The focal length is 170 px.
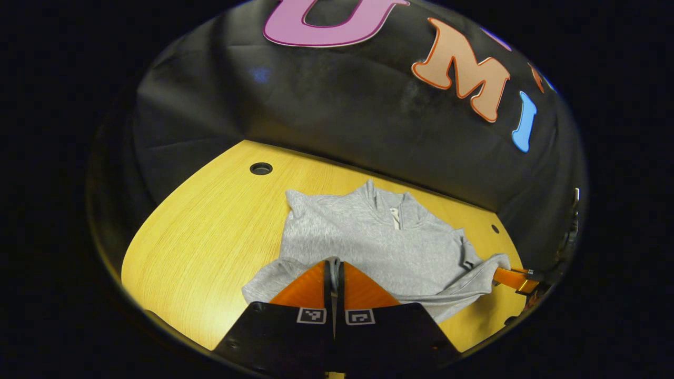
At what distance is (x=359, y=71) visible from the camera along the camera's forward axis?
0.863 feet

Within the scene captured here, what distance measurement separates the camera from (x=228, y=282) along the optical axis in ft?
0.473

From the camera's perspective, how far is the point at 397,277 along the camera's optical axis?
0.676ft

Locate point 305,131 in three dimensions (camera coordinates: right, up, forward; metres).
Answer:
(-0.077, 0.172, 0.381)

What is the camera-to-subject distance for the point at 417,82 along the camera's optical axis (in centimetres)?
26.1

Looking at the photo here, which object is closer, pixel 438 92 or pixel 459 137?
pixel 438 92

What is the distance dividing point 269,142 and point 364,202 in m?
0.311

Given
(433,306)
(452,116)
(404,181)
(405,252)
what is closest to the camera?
(433,306)

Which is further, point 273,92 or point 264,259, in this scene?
point 273,92

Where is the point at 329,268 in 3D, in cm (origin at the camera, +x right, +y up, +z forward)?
(-0.6, -6.8, 12.4)

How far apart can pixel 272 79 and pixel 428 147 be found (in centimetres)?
42.0

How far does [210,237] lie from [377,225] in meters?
0.270

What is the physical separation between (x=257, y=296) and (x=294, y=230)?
11.4 cm

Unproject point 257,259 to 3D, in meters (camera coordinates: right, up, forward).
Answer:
(-0.103, -0.096, 0.185)

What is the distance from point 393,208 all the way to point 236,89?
50.0 centimetres

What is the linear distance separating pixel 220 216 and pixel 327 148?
0.300 metres

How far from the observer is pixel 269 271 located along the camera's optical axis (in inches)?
6.26

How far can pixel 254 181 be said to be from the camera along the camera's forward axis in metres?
0.305

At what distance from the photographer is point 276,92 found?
12.13 inches

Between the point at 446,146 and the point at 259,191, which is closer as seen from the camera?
the point at 259,191

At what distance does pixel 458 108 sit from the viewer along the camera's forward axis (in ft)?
0.919

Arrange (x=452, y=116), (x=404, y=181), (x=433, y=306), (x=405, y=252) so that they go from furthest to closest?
(x=404, y=181), (x=452, y=116), (x=405, y=252), (x=433, y=306)
